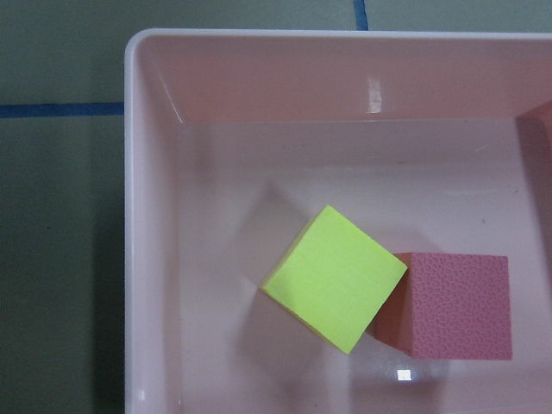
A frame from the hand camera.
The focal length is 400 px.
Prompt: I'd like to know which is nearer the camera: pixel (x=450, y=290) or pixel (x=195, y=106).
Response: pixel (x=450, y=290)

